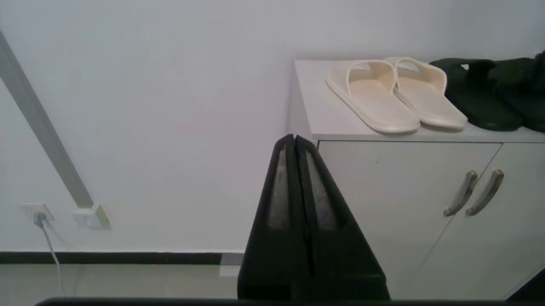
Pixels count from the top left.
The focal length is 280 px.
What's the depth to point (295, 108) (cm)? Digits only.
40.2
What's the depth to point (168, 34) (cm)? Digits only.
43.1
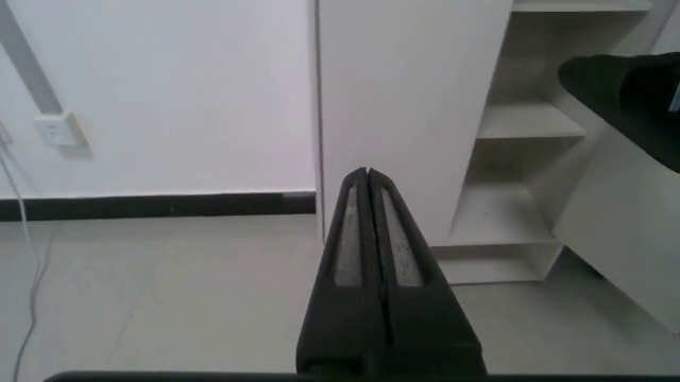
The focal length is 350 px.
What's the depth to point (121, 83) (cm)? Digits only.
57.6
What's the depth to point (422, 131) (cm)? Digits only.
42.2
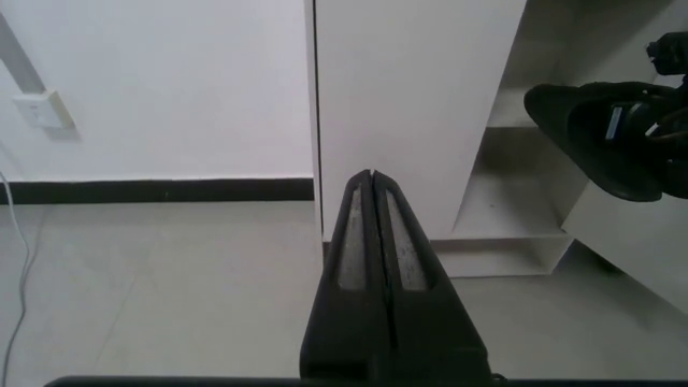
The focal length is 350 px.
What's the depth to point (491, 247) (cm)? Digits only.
64.6
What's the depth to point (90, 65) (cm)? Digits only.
54.3
